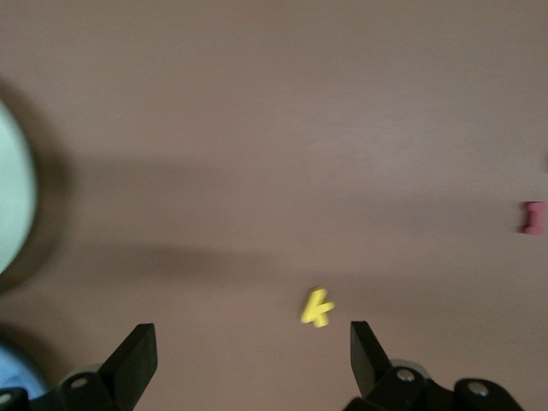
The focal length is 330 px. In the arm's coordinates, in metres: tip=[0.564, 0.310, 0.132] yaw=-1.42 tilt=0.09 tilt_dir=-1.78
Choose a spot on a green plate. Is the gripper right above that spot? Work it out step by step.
Green plate: at (18, 175)
Going straight down, the gripper lands at: (249, 251)
Offset right in the picture ≈ -0.184 m
Offset up in the picture ≈ 0.072 m
Picture right, in the arm's axes = (cos(yaw), sin(yaw)) = (cos(-1.42), sin(-1.42)) = (0.150, -0.989)
Picture up, in the arm's axes = (-sin(yaw), cos(yaw)) = (0.989, 0.150)
Move = offset right × picture right + offset up × picture up = -0.184 × (0.150, -0.989) + 0.072 × (0.989, 0.150) = (0.044, 0.193) m
Goal = tip + move = (0.564, 0.310) + (0.044, 0.193) = (0.608, 0.503) m
Length of the move = √(0.044² + 0.193²) = 0.198 m
Lined up (within 0.02 m)? 0.198 ≥ 0.02, so no
